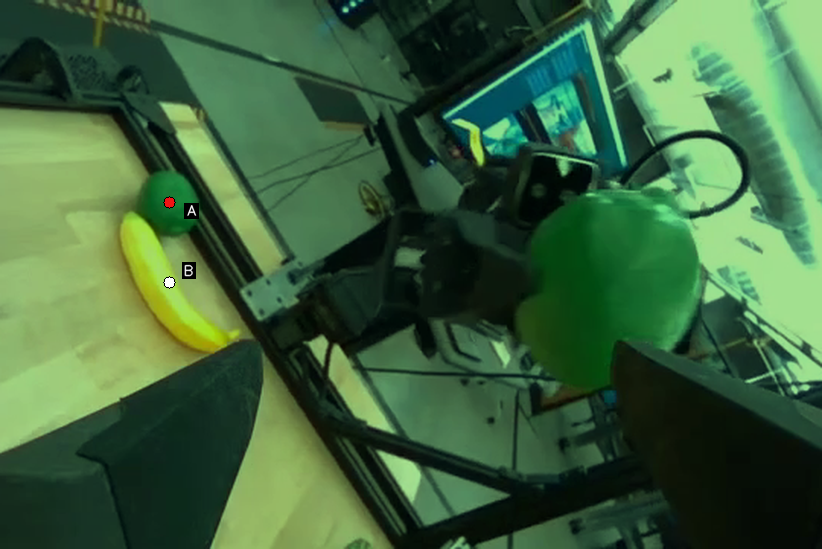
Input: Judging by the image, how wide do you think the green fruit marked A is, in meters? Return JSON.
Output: {"value_m": 0.072}
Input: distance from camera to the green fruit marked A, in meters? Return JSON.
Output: {"value_m": 0.569}
